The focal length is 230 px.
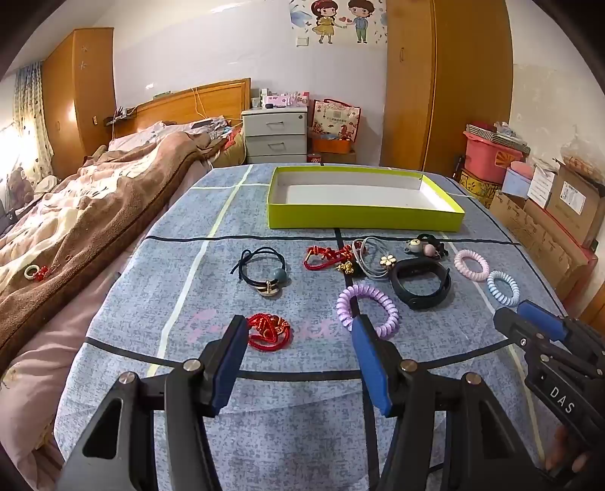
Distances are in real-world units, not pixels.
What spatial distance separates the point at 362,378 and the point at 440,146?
1.22 metres

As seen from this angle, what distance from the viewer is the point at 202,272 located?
22.4 centimetres

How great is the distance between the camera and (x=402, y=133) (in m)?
1.19

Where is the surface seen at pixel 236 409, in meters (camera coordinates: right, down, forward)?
(-0.040, 0.095, 0.122)

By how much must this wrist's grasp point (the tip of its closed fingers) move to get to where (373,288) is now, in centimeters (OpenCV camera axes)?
(6.5, -1.0, 6.4)

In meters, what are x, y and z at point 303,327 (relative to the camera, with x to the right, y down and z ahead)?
(0.004, 0.053, 0.179)

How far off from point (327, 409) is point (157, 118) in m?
2.25

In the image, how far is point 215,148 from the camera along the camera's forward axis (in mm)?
1064

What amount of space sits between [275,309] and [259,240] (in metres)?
0.10

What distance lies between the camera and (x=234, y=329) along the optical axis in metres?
0.10

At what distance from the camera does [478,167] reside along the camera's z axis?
80.8cm

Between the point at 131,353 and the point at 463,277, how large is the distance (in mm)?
339

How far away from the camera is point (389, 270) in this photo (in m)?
0.21

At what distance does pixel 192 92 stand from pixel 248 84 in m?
0.47

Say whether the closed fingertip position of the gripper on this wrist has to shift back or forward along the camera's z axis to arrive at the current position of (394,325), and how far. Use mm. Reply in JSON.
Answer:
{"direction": "forward", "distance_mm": 39}

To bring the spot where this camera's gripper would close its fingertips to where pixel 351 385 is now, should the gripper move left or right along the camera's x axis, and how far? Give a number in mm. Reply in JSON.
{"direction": "right", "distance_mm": 35}

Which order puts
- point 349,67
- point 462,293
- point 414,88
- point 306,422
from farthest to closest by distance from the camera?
point 349,67 > point 414,88 > point 462,293 > point 306,422

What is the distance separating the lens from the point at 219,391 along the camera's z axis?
69mm

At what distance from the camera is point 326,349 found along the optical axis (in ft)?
0.52

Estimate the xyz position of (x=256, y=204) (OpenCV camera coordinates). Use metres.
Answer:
(-0.064, -0.084, 0.338)

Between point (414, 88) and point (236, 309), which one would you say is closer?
point (236, 309)

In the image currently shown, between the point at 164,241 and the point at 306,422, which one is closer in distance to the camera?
the point at 306,422

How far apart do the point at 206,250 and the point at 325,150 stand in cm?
154.0

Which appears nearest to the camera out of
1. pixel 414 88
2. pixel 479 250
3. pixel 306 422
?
pixel 306 422

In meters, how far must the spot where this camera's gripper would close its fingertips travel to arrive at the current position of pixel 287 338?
0.04

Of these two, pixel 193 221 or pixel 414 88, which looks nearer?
pixel 193 221

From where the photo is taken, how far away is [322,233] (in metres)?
0.28
